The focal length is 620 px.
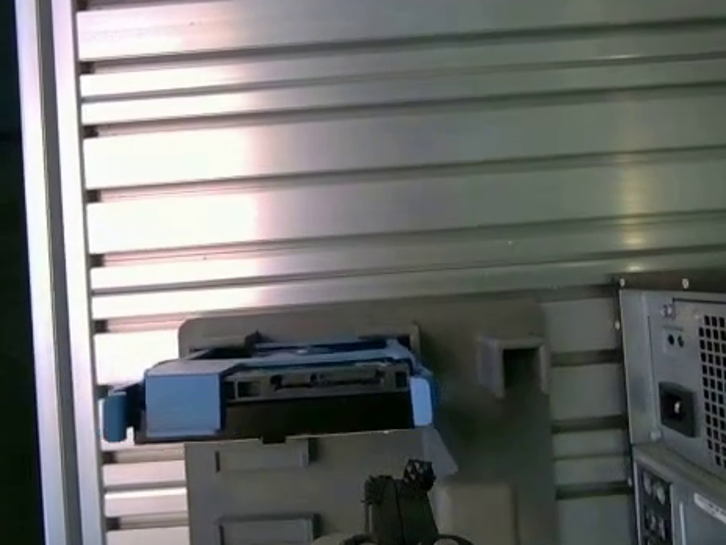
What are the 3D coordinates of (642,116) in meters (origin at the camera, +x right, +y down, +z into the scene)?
(0.171, -0.095, 0.377)

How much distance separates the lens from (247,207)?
376 millimetres

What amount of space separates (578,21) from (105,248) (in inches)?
12.62

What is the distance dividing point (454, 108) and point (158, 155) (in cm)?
18.3

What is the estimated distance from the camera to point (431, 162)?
0.376 meters

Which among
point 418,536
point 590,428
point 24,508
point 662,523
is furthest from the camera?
point 24,508

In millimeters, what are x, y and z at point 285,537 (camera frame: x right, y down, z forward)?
(-44, 152, 356)

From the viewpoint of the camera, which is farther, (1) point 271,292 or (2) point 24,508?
(2) point 24,508

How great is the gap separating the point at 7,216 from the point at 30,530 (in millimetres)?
603

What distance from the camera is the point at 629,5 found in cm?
37.7

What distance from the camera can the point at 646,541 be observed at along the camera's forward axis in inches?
13.99

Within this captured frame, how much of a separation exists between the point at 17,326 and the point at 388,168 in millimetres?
1066

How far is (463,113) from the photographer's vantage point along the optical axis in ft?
1.235

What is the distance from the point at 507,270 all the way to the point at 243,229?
162 mm

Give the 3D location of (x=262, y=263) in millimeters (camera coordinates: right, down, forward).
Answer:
(-61, -5, 375)

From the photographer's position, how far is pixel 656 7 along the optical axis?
377 mm

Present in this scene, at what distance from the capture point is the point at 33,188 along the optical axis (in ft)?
1.230

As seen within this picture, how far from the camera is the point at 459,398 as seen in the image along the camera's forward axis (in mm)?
369

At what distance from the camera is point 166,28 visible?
0.377m

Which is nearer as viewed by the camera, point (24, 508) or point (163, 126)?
point (163, 126)

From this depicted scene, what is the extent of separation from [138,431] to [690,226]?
331 mm

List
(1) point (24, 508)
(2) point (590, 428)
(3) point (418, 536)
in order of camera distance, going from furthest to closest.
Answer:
(1) point (24, 508) > (2) point (590, 428) > (3) point (418, 536)

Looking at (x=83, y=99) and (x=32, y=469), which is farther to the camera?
(x=32, y=469)
